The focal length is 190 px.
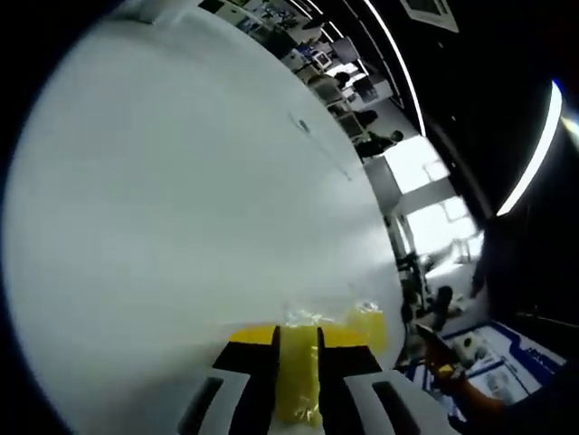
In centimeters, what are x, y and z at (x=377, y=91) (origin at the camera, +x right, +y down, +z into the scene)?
(255.9, -463.1, 453.8)

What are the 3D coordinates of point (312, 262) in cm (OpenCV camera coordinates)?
(1.6, 3.4, 23.1)

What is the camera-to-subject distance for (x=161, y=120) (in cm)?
11.2

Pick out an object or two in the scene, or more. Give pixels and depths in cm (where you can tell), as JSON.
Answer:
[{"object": "blue-and-white sheet", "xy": [507, 349]}, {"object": "desk", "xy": [163, 199], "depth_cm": 10.5}]

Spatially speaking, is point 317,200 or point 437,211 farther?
point 437,211

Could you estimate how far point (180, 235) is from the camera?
0.11 meters

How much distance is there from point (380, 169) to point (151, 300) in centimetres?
162.2

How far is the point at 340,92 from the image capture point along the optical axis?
2128 mm

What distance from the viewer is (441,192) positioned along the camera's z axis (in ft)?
12.51

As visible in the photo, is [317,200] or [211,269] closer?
[211,269]

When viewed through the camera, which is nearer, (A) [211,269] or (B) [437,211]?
(A) [211,269]

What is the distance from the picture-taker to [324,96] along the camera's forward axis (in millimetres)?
2195

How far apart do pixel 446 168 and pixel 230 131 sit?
5.64 metres

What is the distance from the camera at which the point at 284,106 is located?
360 millimetres

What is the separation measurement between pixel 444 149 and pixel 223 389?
5.46 m

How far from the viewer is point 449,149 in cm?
317.8

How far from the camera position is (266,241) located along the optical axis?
0.586 ft

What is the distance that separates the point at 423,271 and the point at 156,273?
1.11m
